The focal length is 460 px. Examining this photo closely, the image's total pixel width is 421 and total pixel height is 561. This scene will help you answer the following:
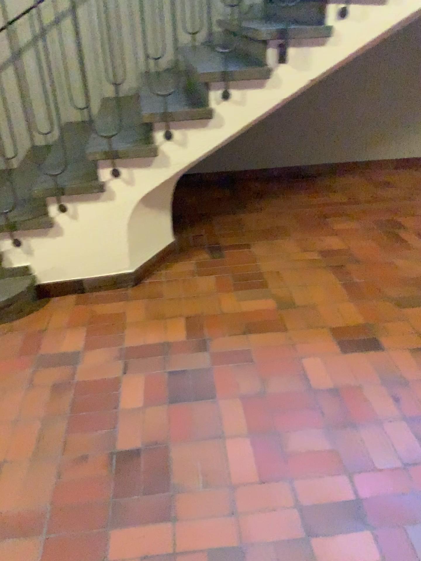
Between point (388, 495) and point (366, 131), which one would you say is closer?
point (388, 495)

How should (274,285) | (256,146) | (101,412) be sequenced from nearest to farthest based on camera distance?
1. (101,412)
2. (274,285)
3. (256,146)

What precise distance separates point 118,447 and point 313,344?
40.2 inches

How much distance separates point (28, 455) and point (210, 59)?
2272mm

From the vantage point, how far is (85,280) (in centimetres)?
271

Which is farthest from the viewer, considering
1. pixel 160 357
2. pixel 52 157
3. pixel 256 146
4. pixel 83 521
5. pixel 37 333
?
pixel 256 146

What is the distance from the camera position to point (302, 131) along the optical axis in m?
4.20

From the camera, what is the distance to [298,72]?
2328mm

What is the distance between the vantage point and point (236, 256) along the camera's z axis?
3029 mm

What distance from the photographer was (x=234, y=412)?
1876 millimetres

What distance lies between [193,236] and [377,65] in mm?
2264

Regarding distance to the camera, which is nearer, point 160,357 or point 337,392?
point 337,392

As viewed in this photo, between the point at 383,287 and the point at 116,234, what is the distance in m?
1.54

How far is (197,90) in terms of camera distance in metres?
2.50

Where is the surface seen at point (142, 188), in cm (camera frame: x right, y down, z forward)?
(-36, -46, 251)

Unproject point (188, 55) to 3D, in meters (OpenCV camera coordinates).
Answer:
(-0.13, -1.33, 2.81)

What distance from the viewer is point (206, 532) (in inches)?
57.0

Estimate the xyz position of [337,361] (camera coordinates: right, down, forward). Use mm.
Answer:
(582, 397, 2113)

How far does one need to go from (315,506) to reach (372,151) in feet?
11.9

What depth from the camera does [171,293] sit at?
2.67m

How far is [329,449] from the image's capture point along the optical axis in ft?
5.58

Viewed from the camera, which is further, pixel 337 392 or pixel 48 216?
pixel 48 216

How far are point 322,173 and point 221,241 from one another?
64.8 inches
